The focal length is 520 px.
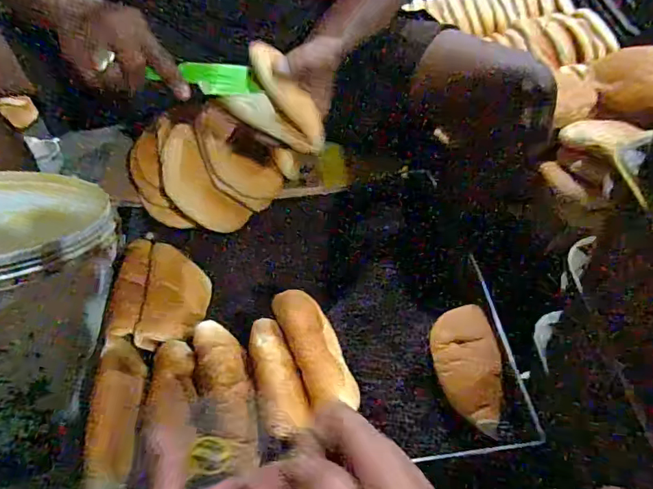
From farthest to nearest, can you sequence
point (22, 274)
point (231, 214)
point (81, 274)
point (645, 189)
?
point (231, 214), point (81, 274), point (22, 274), point (645, 189)

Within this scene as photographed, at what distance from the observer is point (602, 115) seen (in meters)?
0.808

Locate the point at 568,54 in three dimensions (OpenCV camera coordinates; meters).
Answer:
(0.472, -0.370, 1.008)

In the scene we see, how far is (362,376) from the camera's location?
0.686m

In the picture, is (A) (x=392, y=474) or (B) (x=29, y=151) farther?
(B) (x=29, y=151)

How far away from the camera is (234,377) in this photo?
516mm

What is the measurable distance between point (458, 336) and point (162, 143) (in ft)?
1.418

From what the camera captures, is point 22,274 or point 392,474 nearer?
point 392,474

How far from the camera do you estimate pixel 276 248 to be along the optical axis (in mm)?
734

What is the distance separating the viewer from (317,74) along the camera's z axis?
54.2cm

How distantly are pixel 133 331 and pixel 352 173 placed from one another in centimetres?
35.3

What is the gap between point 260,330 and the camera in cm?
53.6

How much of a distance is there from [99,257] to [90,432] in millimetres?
202

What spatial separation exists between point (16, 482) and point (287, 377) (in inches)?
12.41

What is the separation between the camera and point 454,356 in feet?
1.866

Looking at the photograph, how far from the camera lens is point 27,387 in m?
0.550

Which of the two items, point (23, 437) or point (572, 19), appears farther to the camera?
point (572, 19)

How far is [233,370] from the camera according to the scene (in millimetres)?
517

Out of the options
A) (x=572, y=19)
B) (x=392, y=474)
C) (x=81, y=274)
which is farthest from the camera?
(x=572, y=19)

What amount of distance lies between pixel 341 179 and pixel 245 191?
0.137 m

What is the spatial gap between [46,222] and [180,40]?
1.133ft

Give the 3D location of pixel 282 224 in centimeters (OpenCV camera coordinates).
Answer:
(-6.3, -2.8, 73.5)

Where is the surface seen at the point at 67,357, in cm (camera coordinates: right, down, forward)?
(-29.3, 12.9, 58.7)
